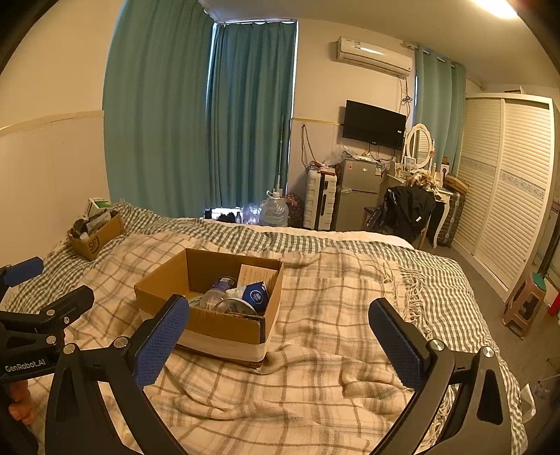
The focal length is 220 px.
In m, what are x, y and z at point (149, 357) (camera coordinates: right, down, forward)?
(-0.051, 0.049, 0.064)

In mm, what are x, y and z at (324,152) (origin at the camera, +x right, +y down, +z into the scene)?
(512, -915, 2270)

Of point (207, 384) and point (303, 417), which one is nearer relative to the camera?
point (303, 417)

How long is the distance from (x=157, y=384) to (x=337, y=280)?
0.435 metres

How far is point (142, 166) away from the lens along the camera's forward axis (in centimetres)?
121.9

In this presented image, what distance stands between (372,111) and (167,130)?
6.871ft

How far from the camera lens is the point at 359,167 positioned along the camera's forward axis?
195.7cm

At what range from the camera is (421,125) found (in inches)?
75.40

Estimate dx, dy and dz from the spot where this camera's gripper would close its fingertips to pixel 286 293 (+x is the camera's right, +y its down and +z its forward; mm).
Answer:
(15, 101, 356)

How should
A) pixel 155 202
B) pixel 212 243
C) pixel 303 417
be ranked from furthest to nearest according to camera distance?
pixel 155 202 > pixel 212 243 > pixel 303 417

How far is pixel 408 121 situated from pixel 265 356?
2.793 meters

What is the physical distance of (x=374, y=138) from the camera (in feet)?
6.911

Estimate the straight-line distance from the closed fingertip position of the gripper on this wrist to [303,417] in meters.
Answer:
0.213

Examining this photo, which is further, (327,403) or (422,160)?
(422,160)

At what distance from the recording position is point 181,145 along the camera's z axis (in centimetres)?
170.4

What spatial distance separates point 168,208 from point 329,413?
182.0 centimetres

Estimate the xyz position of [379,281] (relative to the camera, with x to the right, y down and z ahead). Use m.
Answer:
(0.252, 0.120, 0.492)

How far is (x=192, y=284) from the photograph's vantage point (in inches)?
18.82

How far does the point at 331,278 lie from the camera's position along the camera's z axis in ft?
1.639

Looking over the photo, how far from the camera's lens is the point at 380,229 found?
4.828 ft

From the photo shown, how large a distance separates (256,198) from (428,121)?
240.9cm

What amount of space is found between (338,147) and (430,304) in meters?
2.149

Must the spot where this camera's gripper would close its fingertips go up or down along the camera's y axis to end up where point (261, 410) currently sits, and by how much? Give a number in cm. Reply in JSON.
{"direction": "down", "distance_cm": 20.1}

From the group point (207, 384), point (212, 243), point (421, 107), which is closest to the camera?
point (207, 384)

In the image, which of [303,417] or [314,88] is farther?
[314,88]

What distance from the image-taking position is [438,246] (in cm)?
216.0

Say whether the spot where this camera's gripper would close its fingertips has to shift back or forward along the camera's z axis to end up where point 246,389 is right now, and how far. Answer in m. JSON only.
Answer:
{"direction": "forward", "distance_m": 0.134}
